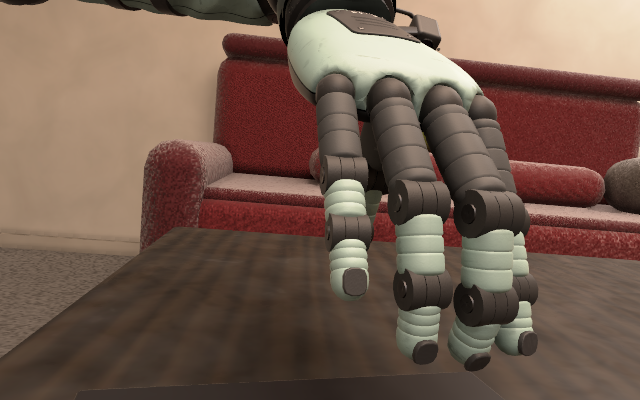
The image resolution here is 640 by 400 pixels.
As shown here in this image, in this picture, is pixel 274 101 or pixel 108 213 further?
pixel 108 213

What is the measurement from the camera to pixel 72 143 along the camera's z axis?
2366 millimetres

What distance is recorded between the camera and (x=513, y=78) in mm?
2204

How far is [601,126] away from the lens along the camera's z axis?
7.527ft

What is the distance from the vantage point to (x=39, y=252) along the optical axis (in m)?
2.331

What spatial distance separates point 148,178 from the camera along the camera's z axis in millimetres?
1295

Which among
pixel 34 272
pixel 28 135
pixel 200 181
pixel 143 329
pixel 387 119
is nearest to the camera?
pixel 387 119

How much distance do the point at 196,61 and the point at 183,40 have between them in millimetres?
119

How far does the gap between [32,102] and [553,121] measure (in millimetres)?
2566

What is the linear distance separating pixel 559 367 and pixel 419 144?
20.6 centimetres

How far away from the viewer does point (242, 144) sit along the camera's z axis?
2148 millimetres

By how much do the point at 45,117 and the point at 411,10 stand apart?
1943 millimetres

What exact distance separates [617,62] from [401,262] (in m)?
3.018

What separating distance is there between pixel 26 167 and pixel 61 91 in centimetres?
42.3

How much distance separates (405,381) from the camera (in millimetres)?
217

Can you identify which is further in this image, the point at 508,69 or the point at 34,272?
the point at 508,69

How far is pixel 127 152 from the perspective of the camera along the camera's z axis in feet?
7.857

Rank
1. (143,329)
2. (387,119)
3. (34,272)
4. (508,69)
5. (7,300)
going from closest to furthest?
(387,119), (143,329), (7,300), (34,272), (508,69)

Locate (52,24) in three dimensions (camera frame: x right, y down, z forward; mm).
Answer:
(-1314, -862, 2298)

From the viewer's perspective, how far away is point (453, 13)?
246.9 cm

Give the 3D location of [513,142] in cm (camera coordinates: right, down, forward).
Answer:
(93.6, -27.8, 226.3)

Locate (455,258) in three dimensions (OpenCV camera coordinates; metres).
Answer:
(0.170, 0.074, 0.589)

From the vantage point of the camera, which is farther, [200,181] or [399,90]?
[200,181]
